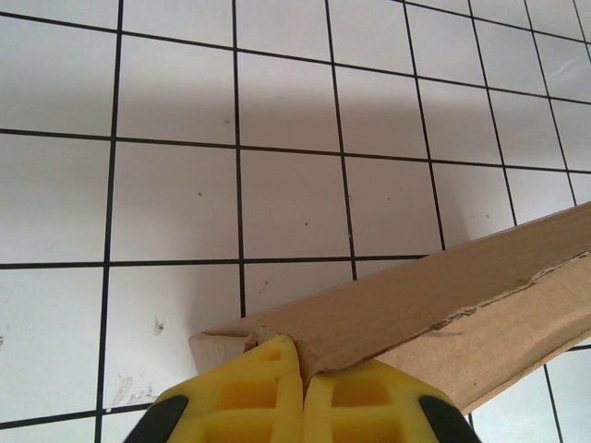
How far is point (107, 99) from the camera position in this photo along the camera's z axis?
29.5cm

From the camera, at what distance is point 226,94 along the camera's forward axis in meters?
0.328

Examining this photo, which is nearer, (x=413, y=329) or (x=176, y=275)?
(x=413, y=329)

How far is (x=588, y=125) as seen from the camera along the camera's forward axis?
1.548 feet

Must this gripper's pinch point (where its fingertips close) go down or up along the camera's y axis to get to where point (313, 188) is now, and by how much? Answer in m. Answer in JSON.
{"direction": "up", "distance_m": 0.066}

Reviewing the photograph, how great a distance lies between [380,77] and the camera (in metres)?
0.386

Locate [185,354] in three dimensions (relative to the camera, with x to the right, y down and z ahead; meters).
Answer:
(-0.080, 0.097, 0.267)

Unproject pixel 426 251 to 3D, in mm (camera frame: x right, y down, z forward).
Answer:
(127, 27, 351)

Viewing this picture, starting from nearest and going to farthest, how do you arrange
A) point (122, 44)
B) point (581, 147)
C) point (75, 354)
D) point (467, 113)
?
1. point (75, 354)
2. point (122, 44)
3. point (467, 113)
4. point (581, 147)

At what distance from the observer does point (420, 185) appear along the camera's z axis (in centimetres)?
36.8

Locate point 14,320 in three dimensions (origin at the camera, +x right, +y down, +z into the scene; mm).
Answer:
(-187, 65, 242)

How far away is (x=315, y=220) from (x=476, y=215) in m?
0.180

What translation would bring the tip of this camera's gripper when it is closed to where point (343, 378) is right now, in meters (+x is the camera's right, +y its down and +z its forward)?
(0.008, -0.004, -0.022)

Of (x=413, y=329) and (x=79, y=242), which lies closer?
(x=413, y=329)

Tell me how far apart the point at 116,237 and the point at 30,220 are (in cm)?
5.8

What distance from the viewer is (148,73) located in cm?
31.1

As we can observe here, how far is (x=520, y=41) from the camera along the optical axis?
1.545 feet

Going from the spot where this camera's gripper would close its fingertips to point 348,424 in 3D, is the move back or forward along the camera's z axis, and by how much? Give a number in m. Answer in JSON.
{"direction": "back", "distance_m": 0.035}

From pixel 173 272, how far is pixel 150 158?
0.311 ft

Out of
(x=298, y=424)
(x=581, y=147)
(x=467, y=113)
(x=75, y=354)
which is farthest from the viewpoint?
(x=581, y=147)

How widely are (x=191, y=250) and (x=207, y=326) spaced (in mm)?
59

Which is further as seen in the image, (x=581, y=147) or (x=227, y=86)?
(x=581, y=147)

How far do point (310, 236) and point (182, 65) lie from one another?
189 mm

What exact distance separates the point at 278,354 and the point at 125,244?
0.228 m

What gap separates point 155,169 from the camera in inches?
11.54

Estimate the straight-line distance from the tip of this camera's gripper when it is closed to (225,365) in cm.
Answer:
2.4

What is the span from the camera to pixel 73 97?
28.7cm
